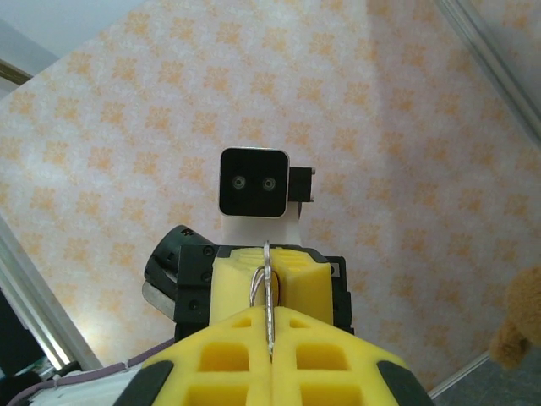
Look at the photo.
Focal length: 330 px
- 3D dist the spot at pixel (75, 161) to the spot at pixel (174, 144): 8.1 inches
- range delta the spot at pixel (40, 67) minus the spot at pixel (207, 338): 81.0 inches
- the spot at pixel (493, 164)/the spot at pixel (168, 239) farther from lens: The spot at pixel (493, 164)
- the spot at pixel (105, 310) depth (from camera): 25.9 inches
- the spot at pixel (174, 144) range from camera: 26.2 inches
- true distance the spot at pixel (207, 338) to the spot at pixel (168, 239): 8.2 inches
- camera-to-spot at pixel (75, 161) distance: 26.2 inches
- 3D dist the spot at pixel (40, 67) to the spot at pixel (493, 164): 101.3 inches
